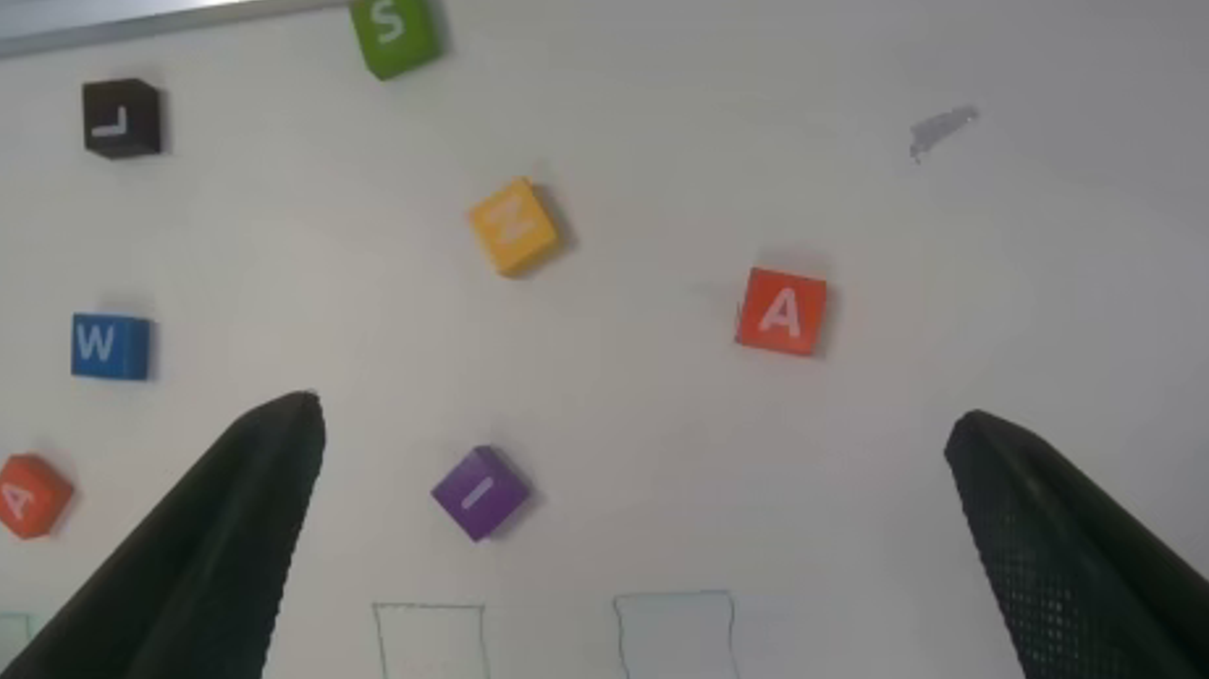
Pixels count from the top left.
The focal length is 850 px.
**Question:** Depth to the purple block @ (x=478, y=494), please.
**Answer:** 36 centimetres

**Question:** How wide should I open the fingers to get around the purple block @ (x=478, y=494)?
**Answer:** 3 centimetres

